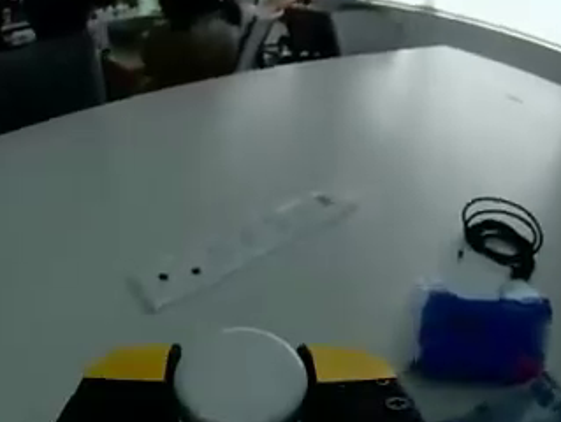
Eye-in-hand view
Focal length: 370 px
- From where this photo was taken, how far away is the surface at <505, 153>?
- Around 55.7 cm.
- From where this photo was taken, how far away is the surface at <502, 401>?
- Around 23.8 cm.
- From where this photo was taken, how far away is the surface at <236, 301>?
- Around 34.2 cm.
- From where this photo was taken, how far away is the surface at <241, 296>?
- Around 34.8 cm.
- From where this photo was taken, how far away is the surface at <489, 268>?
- Around 36.0 cm.
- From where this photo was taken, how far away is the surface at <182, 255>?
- Around 38.9 cm.
